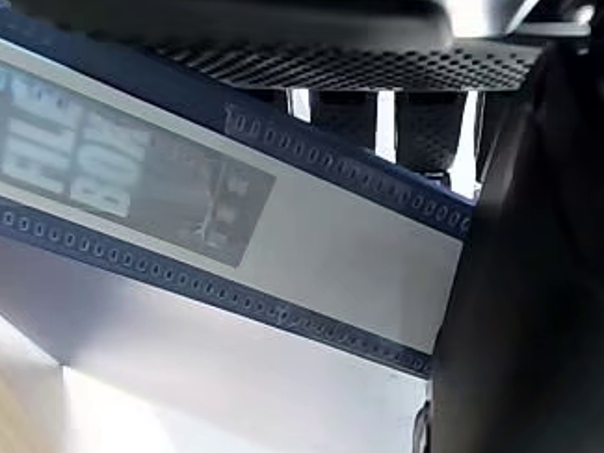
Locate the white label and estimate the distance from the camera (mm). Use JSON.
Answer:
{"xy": [106, 173], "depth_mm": 90}

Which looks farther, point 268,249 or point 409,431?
point 409,431

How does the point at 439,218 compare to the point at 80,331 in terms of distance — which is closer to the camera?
the point at 439,218

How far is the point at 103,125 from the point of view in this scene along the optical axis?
0.09m

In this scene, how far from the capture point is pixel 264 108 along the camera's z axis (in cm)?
7.8

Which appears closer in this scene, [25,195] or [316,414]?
[25,195]

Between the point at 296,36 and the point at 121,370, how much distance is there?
4.43 inches

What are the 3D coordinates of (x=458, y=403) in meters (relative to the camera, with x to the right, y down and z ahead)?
(0.019, 0.022, 0.066)

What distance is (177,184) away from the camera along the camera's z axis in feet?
0.29

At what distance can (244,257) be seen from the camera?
0.09 m

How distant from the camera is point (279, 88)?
85mm

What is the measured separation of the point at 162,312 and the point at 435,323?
0.05 m

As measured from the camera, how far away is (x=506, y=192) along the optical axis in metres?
0.05

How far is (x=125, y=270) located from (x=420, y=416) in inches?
2.18

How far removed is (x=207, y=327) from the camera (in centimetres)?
10.2

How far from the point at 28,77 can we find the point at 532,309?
7.4 centimetres

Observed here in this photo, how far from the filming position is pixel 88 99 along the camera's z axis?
0.09 m

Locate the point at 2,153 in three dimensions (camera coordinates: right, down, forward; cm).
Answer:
(-4.3, -1.1, 9.1)
